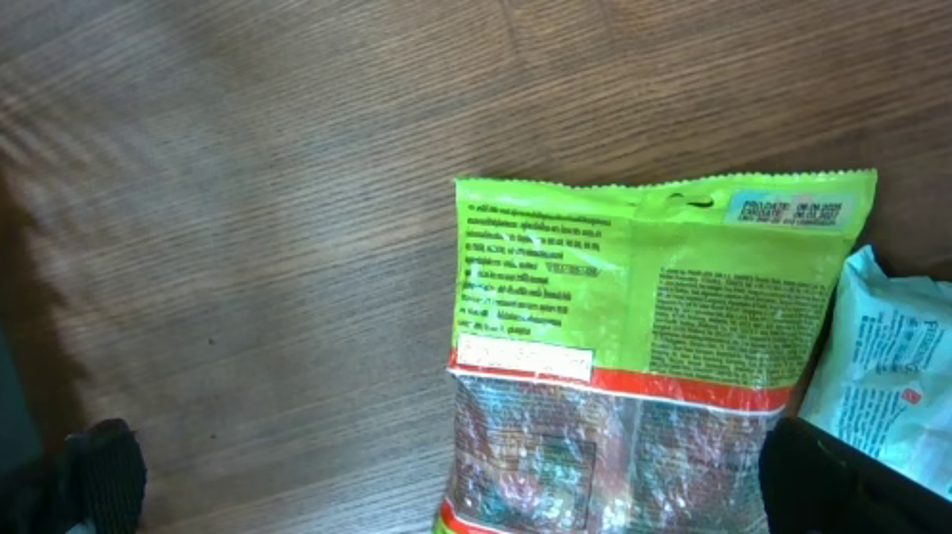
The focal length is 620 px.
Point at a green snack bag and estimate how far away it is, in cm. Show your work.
Position in the image: (642, 289)
Edges: (452, 353), (798, 377)
Span in pixels = √((798 - 452)² + (377 - 353)²) = 347 px
Real span ≈ 12.3 cm
Depth = focal length × real span / span in pixels = 620 × 12.3 / 347 = 22.0 cm
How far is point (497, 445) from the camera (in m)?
0.237
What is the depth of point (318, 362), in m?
0.272
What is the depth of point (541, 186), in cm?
22.6
